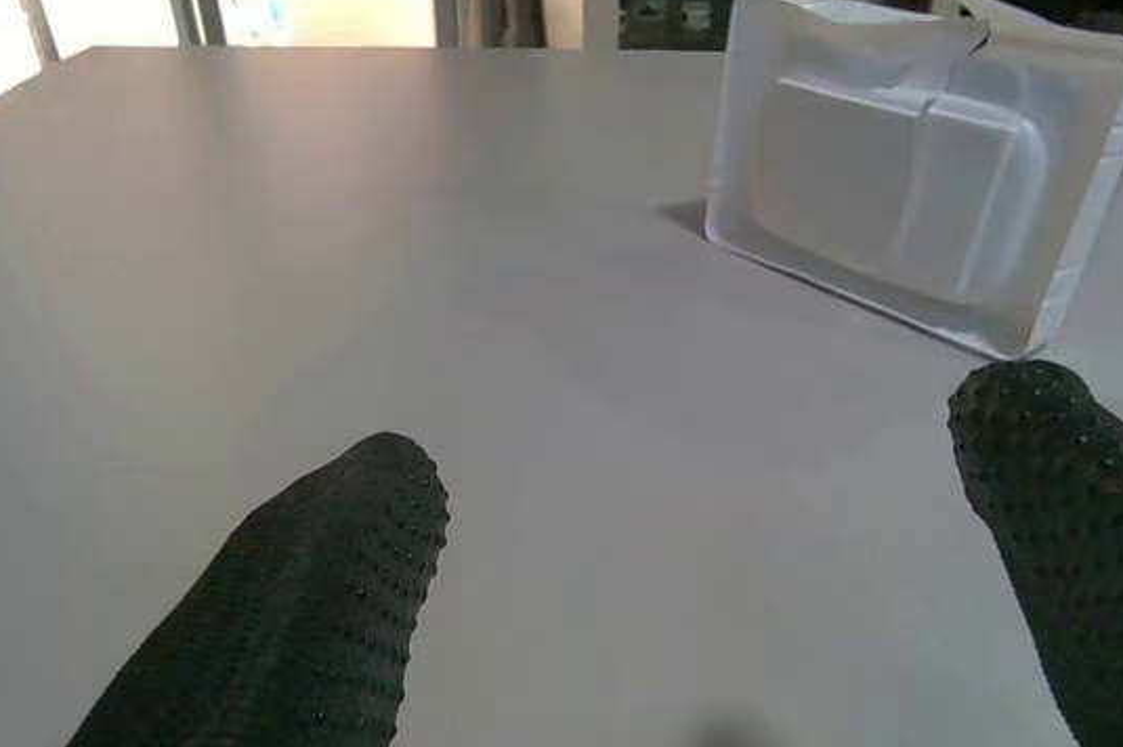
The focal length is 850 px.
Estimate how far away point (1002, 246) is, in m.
0.269
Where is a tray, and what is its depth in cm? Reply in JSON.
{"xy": [914, 164], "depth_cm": 28.0}
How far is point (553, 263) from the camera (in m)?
0.335
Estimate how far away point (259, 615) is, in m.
0.063
